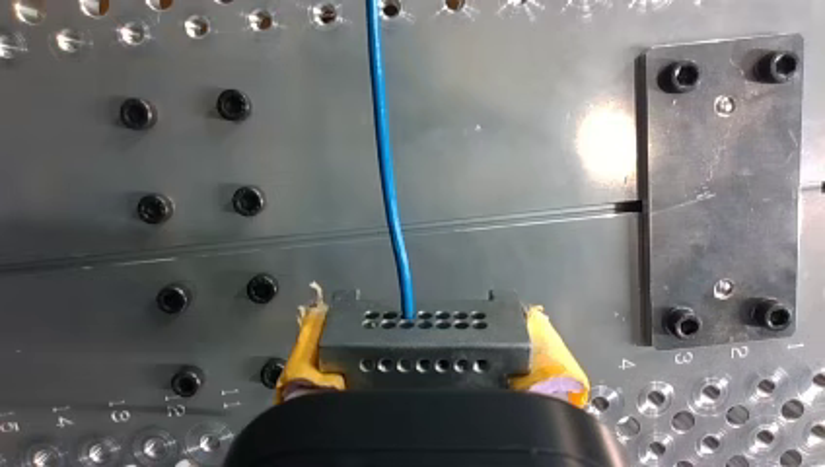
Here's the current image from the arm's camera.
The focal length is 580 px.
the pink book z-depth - No pink book in view
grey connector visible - Y
